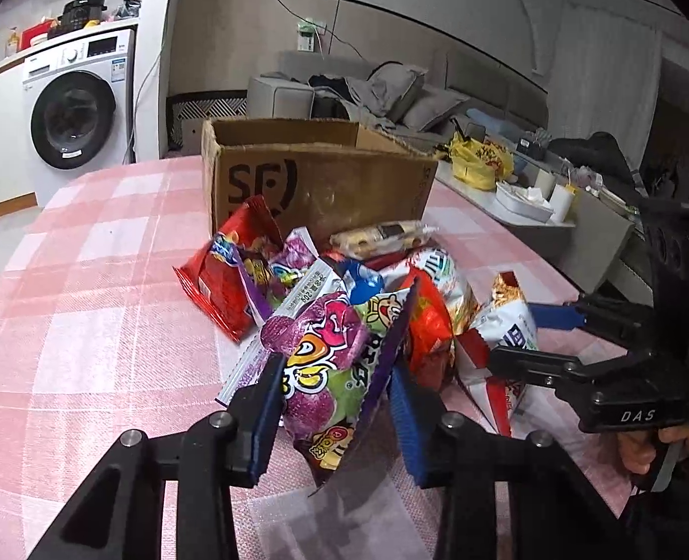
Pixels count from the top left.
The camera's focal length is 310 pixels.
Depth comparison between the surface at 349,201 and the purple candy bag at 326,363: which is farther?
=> surface at 349,201
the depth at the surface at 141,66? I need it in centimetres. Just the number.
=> 128.3
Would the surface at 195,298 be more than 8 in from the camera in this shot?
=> Yes
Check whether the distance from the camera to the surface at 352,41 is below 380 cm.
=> Yes
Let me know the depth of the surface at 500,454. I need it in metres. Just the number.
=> 0.065
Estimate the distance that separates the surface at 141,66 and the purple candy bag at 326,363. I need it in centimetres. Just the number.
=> 223.2
